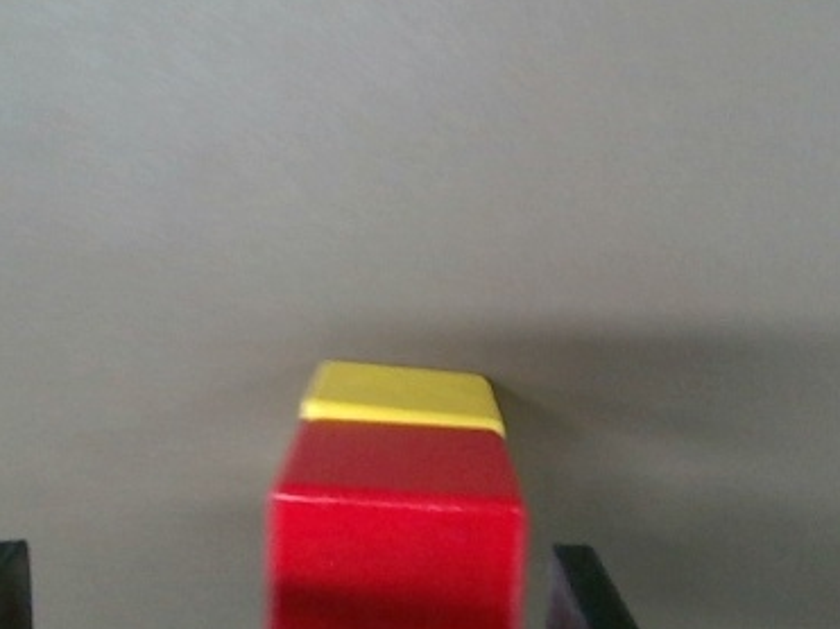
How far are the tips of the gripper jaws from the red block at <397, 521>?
roughly 2.3 cm
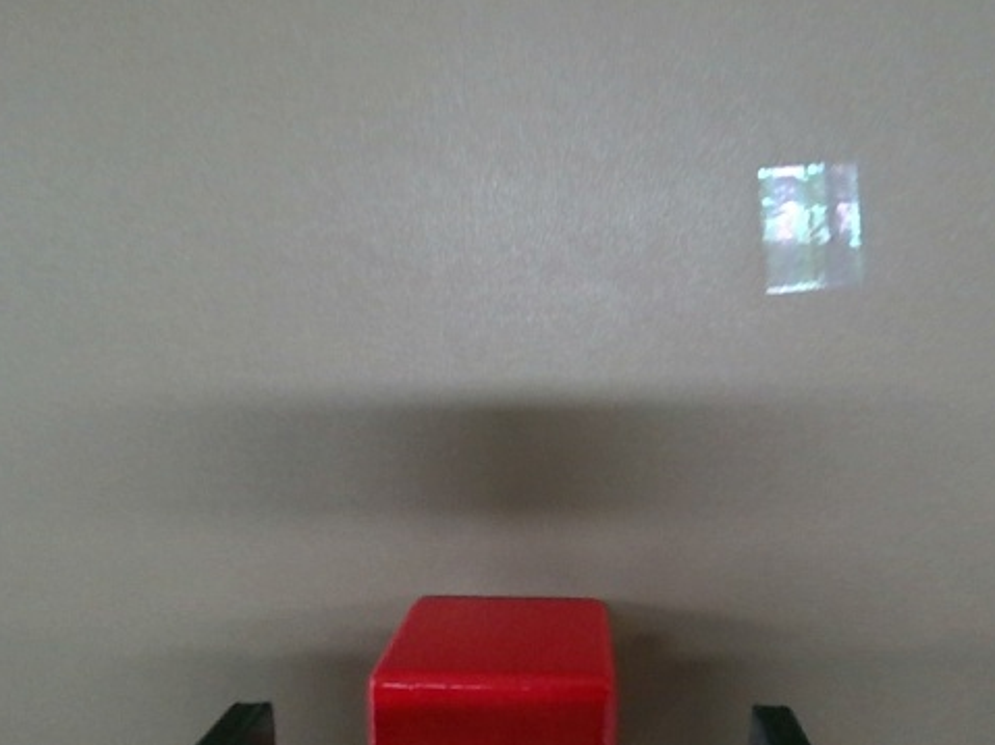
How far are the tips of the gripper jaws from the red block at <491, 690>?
roughly 1.3 cm
